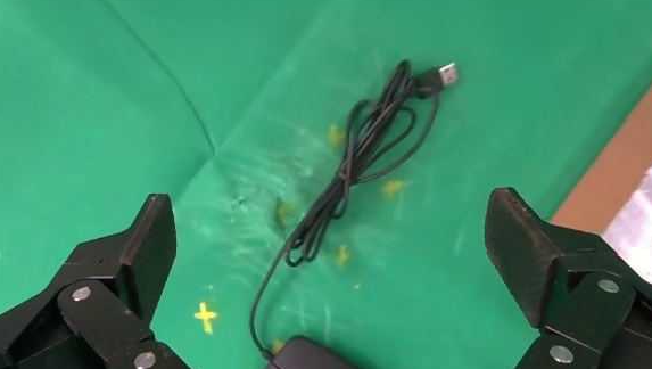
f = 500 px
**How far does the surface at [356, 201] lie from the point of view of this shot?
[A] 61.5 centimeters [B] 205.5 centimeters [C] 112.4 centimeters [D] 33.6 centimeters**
[D]

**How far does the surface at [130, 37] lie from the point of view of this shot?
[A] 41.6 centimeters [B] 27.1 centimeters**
[B]

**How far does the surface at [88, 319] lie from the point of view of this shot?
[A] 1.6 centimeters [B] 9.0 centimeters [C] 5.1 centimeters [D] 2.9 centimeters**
[B]

